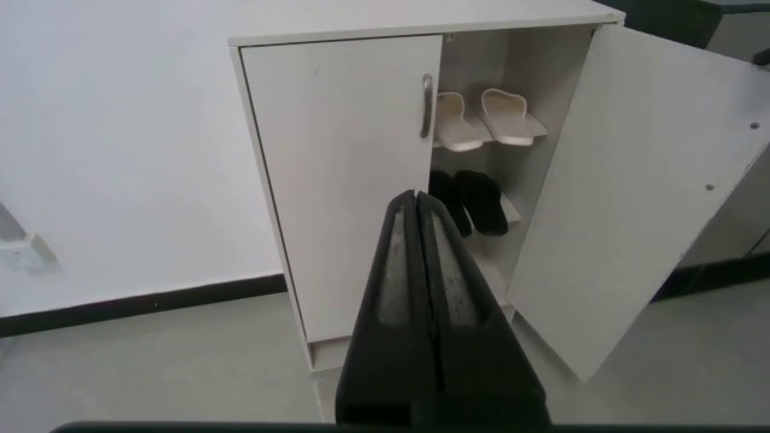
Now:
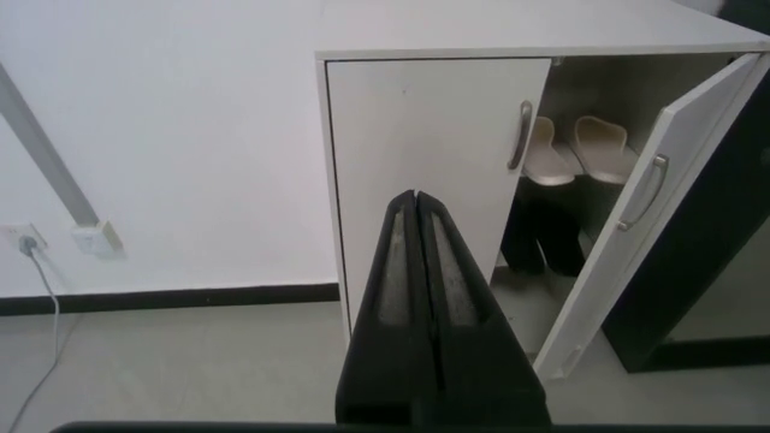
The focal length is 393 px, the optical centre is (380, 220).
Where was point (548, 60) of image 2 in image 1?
[439, 36]
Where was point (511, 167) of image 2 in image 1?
[423, 136]
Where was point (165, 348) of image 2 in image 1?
[115, 358]
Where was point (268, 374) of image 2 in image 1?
[226, 368]
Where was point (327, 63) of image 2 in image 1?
[241, 49]
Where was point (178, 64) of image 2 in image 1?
[96, 65]
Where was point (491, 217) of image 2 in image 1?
[413, 184]
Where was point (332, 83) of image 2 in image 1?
[248, 69]
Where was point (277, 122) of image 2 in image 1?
[206, 116]
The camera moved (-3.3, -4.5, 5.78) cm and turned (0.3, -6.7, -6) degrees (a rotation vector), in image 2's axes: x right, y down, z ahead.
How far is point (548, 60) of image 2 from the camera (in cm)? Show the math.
Match in image 1: (439, 36)
Lens distortion: small
Corrected for the turn = (439, 36) rotated by (-0.3, 6.7, 6) degrees = (506, 43)
Shift in x = 506 - 548 = -42 px
Pixels from centre = 506 - 380 = 126 px
Depth = (focal length * move right - pixels from centre * move ahead) / shift = (393 * (-3.3) - 126 * 5.78) / (-42) = (-1296.9 - 728.28) / (-42) = -2025.18 / (-42) = 48.2 cm
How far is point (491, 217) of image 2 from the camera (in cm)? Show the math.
Match in image 1: (413, 184)
Lens distortion: small
Corrected for the turn = (413, 184) rotated by (-0.3, 6.7, 6) degrees = (463, 192)
Shift in x = 463 - 491 = -28 px
Pixels from centre = 463 - 380 = 83 px
Depth = (focal length * move right - pixels from centre * move ahead) / shift = (393 * (-3.3) - 83 * 5.78) / (-28) = (-1296.9 - 479.74) / (-28) = -1776.64 / (-28) = 63.5 cm
